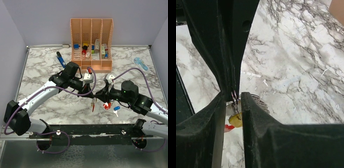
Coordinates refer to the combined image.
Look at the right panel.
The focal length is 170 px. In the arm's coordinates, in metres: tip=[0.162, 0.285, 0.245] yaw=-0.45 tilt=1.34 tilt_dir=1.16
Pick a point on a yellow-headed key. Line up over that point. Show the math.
Yellow-headed key: pixel (235, 119)
Where the gripper would land: (236, 99)
Offset right in the image ~ -0.004 m
Offset up in the image ~ -0.015 m
Image right, in the arm's axes = (cos(yaw), sin(yaw)) = (cos(-0.45), sin(-0.45)) = (0.900, -0.435)
Image up, in the arm's axes = (-sin(yaw), cos(yaw)) = (0.435, 0.900)
Move = offset right * image right + offset up * image up = -0.004 * (0.900, -0.435) + (-0.015) * (0.435, 0.900) = (-0.010, -0.012) m
Target = tip + move = (0.162, 0.285) + (-0.010, -0.012) = (0.152, 0.273) m
Distance to move = sqrt((-0.010)**2 + (-0.012)**2) = 0.016 m
Lined up before the move (within 0.02 m)? 0.016 < 0.02, so yes
